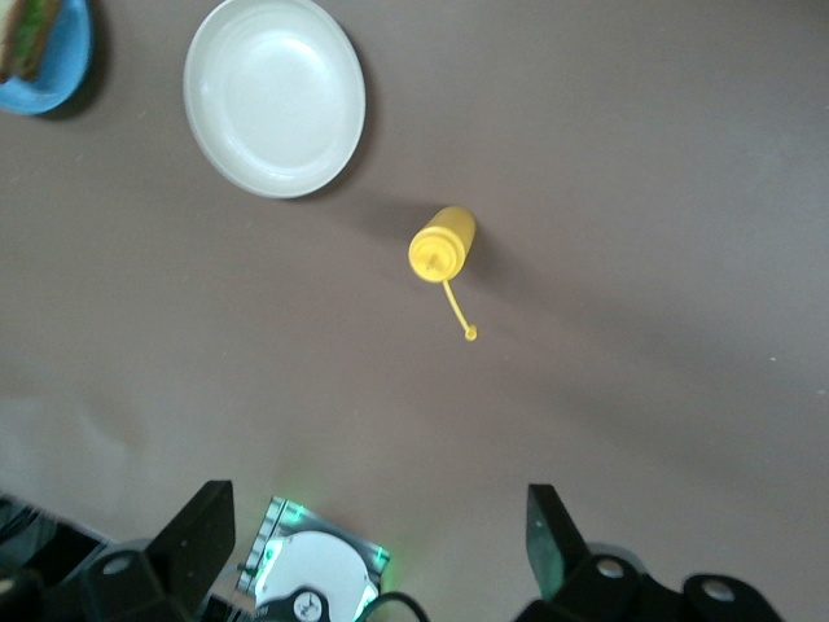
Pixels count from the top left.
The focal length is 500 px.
Relative to the gripper's current aim, how far over and up or down is the yellow squeeze bottle?
a. right: 3 centimetres and down: 8 centimetres
b. left: 3 centimetres and up: 8 centimetres
c. right: 3 centimetres and up: 8 centimetres
d. left: 3 centimetres and down: 8 centimetres
=> c
Ignoring left-right and up-down, how far ahead of the fingers along the tool axis is the yellow squeeze bottle?
a. 26 centimetres
b. 38 centimetres
=> a
